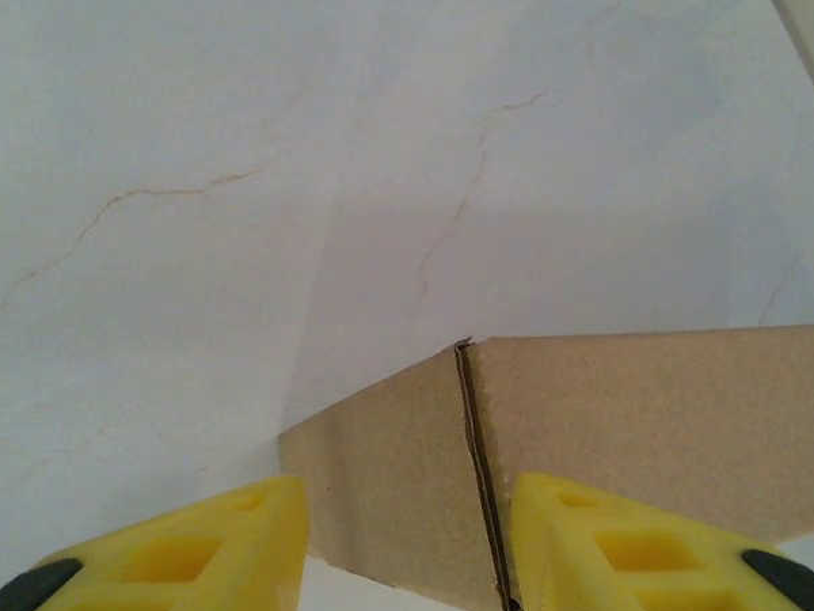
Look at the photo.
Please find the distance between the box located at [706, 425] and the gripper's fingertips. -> Close to 8.0 cm.
